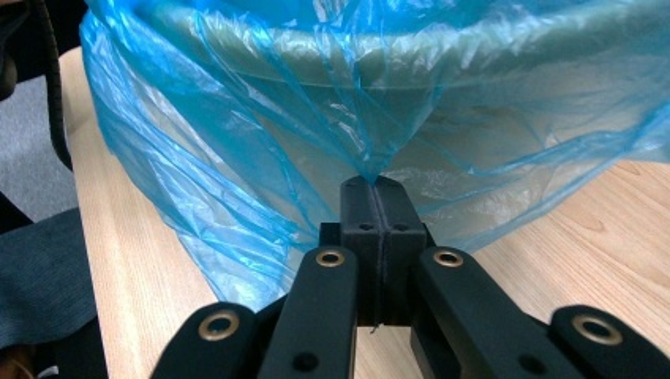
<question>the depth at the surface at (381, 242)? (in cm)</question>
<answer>Its depth is about 7.7 cm.</answer>
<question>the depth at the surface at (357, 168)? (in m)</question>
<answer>The camera is 0.110 m from the surface at (357, 168).</answer>
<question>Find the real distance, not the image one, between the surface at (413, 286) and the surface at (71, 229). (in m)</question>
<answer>Roughly 0.376 m.</answer>
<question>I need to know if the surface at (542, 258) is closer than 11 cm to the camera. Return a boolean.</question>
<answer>False</answer>
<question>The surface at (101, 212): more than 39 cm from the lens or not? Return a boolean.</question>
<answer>False</answer>
